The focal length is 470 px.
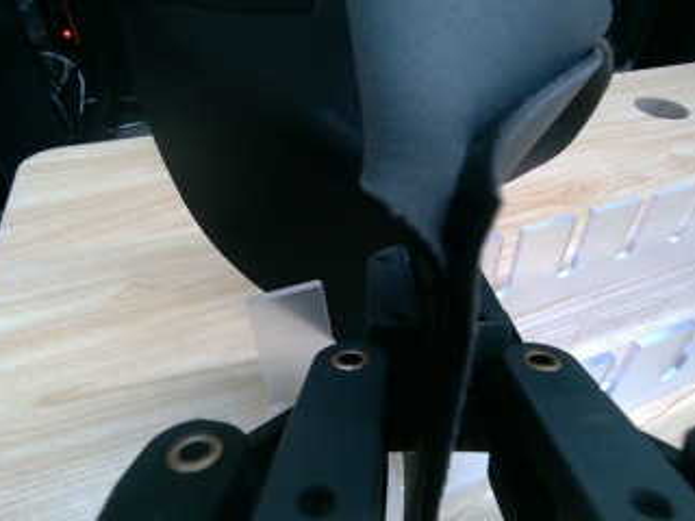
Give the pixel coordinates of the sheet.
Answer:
[420,118]

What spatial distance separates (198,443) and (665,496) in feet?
0.18

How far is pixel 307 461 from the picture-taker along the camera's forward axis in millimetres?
55

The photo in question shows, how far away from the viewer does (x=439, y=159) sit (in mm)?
69

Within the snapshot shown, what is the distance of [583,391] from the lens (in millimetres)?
65

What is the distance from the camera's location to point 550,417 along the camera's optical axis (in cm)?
6.0

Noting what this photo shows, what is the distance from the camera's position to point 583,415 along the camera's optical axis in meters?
0.06

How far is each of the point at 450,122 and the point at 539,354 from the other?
1.56 inches

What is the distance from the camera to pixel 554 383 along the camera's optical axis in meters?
0.07

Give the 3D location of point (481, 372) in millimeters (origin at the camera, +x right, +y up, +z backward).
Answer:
(23, -19, -79)

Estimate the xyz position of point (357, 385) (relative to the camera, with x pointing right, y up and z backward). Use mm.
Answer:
(2, -18, -69)

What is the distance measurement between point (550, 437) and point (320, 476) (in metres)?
0.03

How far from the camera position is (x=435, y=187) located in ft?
0.23

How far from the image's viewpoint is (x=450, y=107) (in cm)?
6.7
